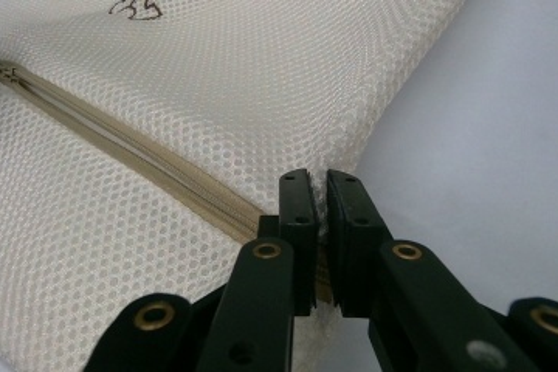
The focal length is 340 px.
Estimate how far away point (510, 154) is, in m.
0.144
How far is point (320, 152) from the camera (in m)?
0.124
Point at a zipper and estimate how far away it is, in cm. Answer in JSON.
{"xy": [196, 189], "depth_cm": 12.1}
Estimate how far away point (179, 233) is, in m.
0.113
